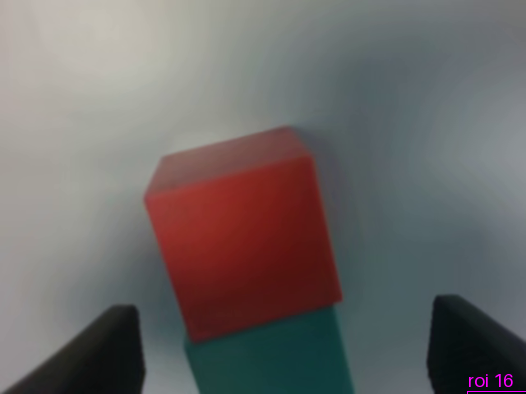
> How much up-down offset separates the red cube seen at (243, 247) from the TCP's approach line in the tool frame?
Up by 2.8 cm.
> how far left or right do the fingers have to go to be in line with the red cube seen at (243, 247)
Left by 1.0 cm.
